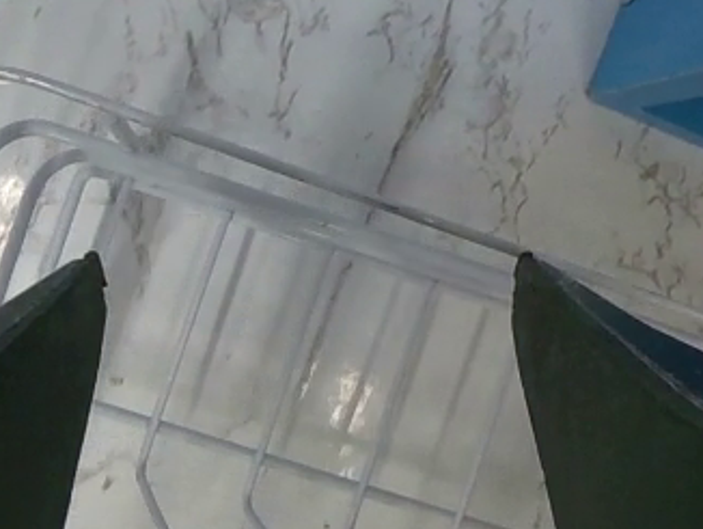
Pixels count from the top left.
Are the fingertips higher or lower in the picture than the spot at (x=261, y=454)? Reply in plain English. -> The fingertips are higher in the picture.
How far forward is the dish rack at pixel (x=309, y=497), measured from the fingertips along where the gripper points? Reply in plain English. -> 1.0cm.
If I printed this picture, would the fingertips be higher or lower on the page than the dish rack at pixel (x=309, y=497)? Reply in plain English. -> The fingertips are higher in the picture.
